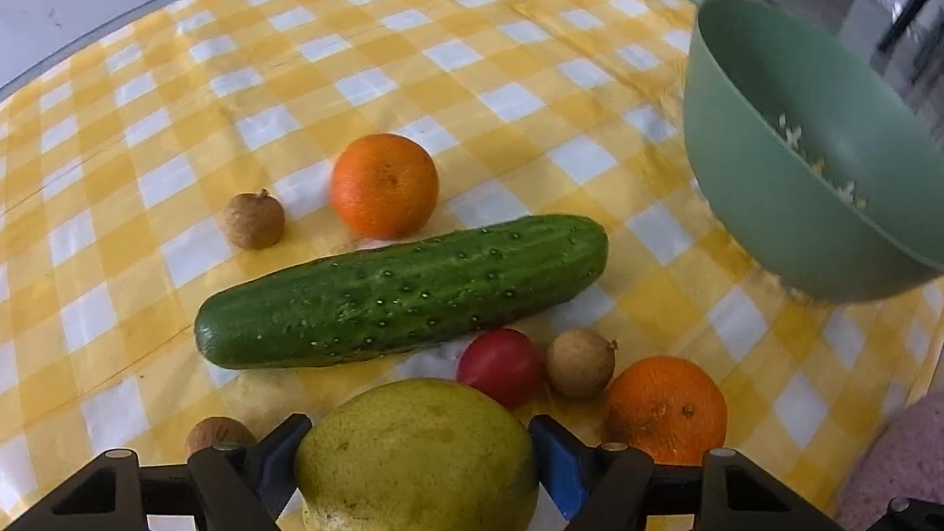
farthest of the red tomato at pixel [500, 364] and the large yellow-green pear at pixel [415, 472] ... the red tomato
depth at the cucumber at pixel [403, 291] ... 6.4 inches
breadth of the cucumber at pixel [403, 291] ... 1.4 inches
camera-to-green colander bowl at pixel [775, 174] distance ... 6.1 inches
